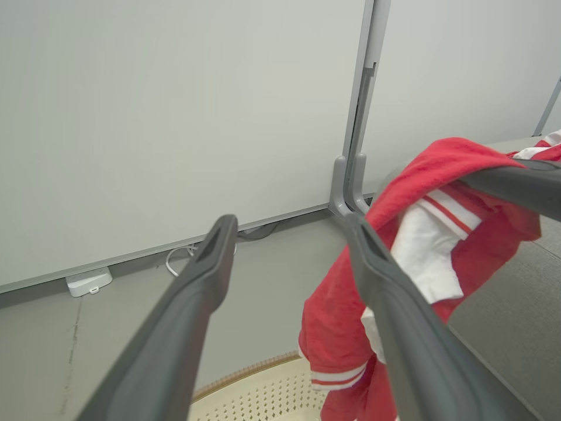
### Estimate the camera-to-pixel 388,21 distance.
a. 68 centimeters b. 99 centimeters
a

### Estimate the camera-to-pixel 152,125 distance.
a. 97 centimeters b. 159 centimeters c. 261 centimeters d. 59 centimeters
d

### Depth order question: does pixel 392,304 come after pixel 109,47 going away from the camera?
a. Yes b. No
b

